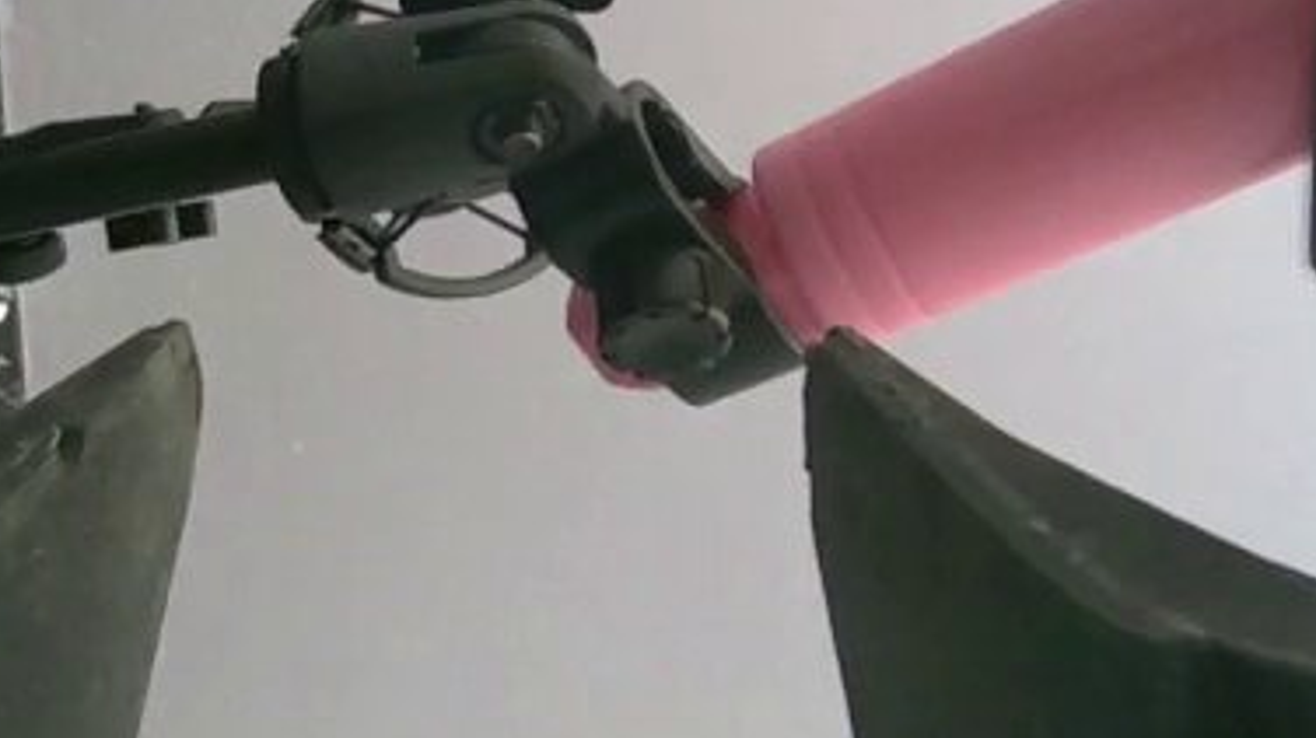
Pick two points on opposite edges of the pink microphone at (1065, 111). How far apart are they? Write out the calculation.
Physical size: about 3.1 cm
Edges: (1021, 24), (1128, 236)
Size in the image = sqrt((1128 - 1021)^2 + (236 - 24)^2) = 237 px
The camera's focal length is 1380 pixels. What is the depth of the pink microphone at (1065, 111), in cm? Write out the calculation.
Distance from the camera = focal length * physical size / size in the image = 1380 * 3.1 / 237 = 18.1 cm
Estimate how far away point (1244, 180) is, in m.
0.173
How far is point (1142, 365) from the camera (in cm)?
57.3
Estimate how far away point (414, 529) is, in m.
0.609
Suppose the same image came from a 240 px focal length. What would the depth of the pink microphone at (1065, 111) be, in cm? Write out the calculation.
Distance from the camera = focal length * physical size / size in the image = 240 * 3.1 / 237 = 3.1 cm
